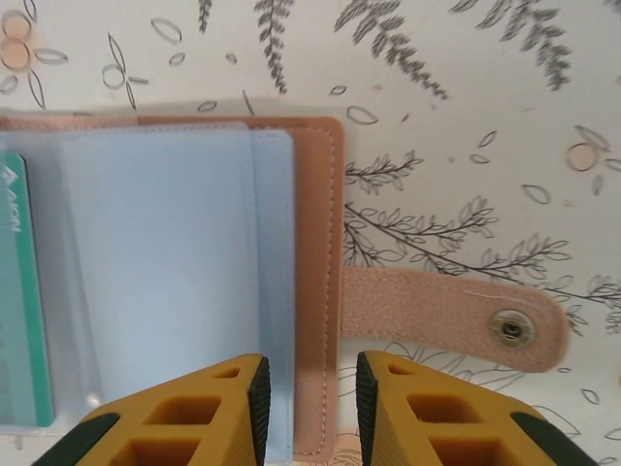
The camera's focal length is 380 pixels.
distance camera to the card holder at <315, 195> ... 106 mm.
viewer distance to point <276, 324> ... 113 mm.
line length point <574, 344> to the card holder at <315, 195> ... 85 mm.
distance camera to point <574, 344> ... 107 mm.
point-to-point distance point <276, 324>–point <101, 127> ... 78 mm.
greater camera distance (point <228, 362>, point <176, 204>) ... Point <176, 204>.
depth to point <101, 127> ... 112 mm.
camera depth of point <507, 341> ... 109 mm.
